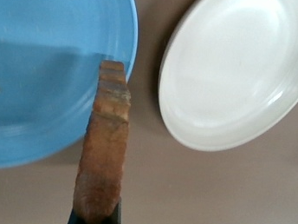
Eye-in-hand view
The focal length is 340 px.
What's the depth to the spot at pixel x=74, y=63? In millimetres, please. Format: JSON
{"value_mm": 268}
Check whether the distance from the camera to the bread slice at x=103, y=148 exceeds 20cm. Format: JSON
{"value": false}
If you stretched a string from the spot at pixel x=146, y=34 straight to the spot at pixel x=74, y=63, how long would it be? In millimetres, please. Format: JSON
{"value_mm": 69}
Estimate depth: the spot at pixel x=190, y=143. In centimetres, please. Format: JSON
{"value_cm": 36.2}
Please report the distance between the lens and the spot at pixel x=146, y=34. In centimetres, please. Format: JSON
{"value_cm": 28.9}
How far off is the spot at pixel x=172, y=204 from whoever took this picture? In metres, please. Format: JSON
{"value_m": 0.454}
